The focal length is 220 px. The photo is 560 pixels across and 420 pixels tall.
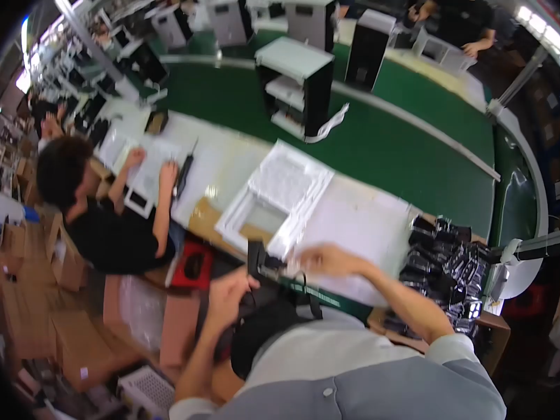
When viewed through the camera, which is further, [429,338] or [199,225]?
[199,225]

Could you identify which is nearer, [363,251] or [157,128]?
[363,251]

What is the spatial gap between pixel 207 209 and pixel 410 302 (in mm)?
686

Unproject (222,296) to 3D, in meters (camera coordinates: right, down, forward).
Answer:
(-0.114, 0.168, 0.387)

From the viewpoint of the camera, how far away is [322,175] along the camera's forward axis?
0.660 meters

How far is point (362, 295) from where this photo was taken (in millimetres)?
652

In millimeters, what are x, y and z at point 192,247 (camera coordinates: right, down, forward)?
(-542, 226, 1242)

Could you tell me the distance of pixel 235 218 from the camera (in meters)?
0.677

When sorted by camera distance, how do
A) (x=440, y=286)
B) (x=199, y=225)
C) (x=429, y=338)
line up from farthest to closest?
(x=199, y=225) > (x=440, y=286) > (x=429, y=338)

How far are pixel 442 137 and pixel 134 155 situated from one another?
59.15 inches

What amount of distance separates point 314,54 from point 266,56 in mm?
139

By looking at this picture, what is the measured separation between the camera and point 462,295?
0.523 metres

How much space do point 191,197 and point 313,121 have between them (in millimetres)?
551

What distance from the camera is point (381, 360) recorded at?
0.207 metres

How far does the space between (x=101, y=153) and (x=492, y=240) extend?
223.3cm

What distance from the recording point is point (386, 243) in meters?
0.676

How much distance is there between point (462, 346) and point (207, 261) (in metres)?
1.435

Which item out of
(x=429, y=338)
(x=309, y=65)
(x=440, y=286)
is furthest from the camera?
(x=440, y=286)

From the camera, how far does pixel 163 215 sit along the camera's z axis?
773 millimetres

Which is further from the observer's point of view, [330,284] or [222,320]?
[330,284]

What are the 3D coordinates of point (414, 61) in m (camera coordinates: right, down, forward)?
(0.787, -0.912, 0.880)

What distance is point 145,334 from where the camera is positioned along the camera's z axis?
1061 millimetres

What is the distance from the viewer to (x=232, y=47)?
3.696 ft
